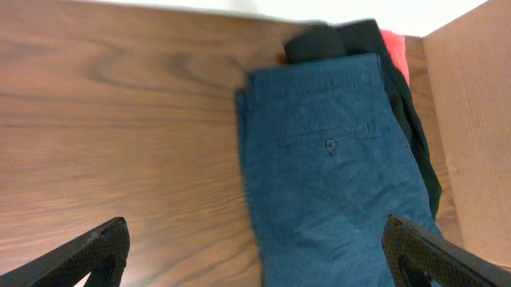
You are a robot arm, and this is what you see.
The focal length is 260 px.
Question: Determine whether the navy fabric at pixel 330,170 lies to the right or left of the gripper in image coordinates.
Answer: Right.

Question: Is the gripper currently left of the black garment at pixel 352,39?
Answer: Yes.

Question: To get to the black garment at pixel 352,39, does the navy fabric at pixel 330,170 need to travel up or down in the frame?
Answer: Up.

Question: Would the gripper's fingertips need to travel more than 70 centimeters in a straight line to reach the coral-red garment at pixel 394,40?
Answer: No.

